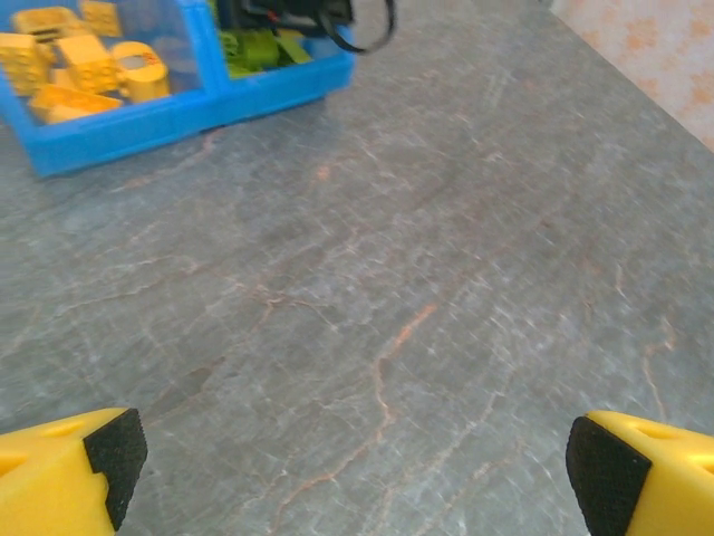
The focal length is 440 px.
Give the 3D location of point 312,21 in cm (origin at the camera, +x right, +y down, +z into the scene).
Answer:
(-3.3, -20.8, 36.7)

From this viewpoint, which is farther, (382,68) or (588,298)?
(382,68)

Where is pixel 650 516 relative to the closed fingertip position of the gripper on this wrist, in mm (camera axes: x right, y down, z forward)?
(47, 5, -24)

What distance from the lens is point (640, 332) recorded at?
1.316 feet

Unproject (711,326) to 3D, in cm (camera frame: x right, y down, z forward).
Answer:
(35.0, 5.6, 42.3)

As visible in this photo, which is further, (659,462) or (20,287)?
(20,287)

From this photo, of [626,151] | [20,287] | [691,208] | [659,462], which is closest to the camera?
[659,462]

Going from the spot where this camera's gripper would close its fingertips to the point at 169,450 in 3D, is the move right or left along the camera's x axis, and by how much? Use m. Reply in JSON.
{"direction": "left", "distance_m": 0.115}

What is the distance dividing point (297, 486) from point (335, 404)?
5.8 centimetres

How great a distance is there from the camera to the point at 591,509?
86mm

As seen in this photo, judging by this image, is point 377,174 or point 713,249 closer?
point 377,174

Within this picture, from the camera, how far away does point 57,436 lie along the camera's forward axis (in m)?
0.076

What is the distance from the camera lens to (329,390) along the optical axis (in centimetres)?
31.3

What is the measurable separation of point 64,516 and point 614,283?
47.1 cm

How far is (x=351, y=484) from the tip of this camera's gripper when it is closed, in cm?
21.5

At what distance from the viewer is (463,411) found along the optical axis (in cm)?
32.4

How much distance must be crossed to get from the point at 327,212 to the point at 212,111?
13.5 centimetres

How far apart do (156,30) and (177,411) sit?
1.109 ft

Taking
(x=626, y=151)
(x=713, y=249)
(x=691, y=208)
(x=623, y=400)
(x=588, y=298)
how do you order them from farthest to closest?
(x=626, y=151)
(x=691, y=208)
(x=713, y=249)
(x=588, y=298)
(x=623, y=400)

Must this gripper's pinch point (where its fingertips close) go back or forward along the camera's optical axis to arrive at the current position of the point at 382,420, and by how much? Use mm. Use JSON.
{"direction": "forward", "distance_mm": 215}

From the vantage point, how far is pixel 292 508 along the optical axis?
0.878 feet

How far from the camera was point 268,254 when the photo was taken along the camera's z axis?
365 millimetres

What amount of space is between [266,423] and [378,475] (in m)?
0.082

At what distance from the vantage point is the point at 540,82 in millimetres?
617

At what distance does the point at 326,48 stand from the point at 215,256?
25.8 centimetres

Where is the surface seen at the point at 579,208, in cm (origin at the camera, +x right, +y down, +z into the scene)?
(25.1, -6.7, 48.0)

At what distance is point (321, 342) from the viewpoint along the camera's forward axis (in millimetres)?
332
